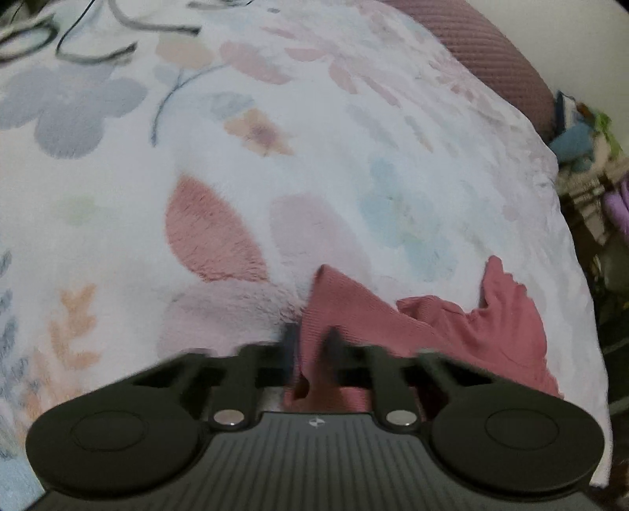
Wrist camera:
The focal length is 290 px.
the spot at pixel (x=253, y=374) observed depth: 8.1 centimeters
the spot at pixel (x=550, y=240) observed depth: 71.3 centimeters
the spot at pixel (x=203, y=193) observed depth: 18.1 centimeters
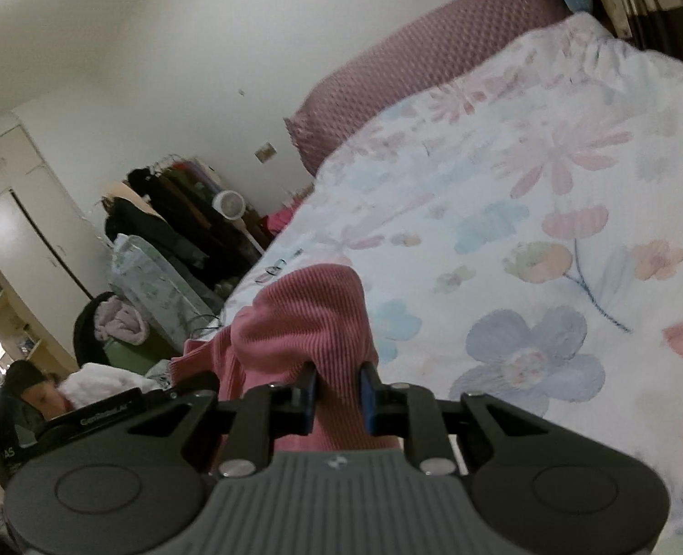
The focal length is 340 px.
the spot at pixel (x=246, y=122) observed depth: 237.8 centimeters
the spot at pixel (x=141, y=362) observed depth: 179.4 centimeters
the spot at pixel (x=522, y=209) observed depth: 52.3 centimeters
